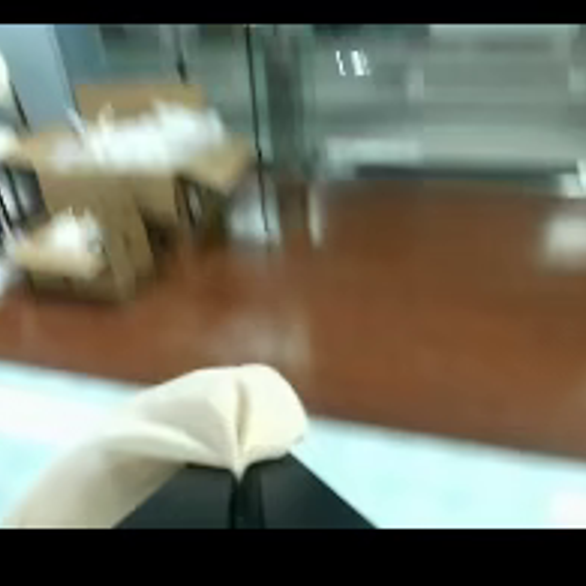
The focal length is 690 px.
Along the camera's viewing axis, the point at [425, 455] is 0.87 m out.
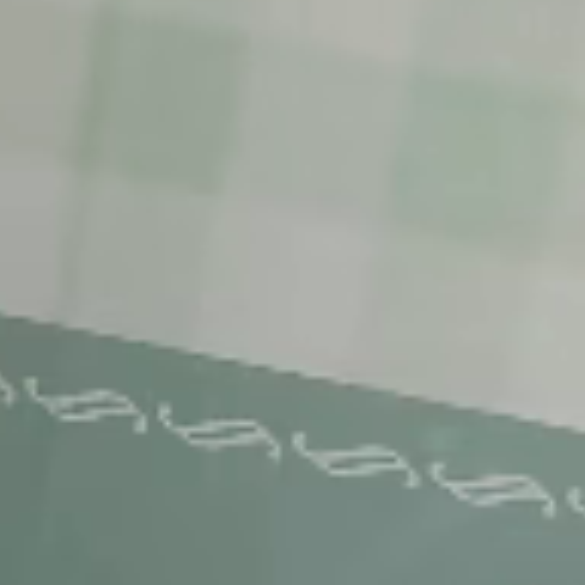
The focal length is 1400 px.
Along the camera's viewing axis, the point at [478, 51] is 0.36 m out.
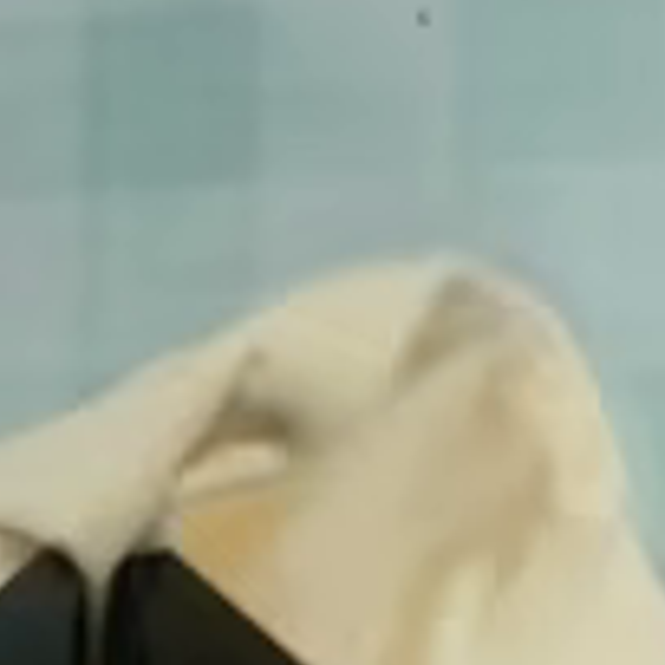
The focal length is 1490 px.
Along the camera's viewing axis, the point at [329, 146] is 0.30 m out.
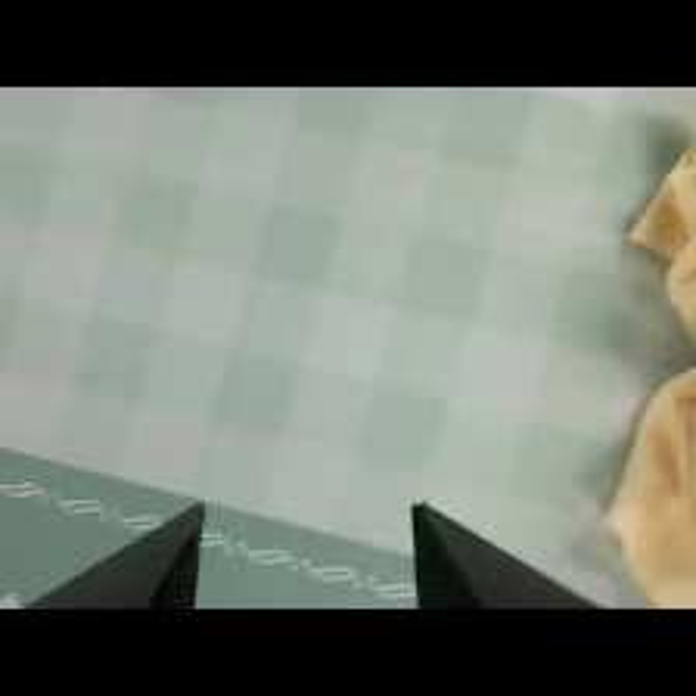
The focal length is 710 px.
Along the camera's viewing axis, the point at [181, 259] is 0.40 m out.
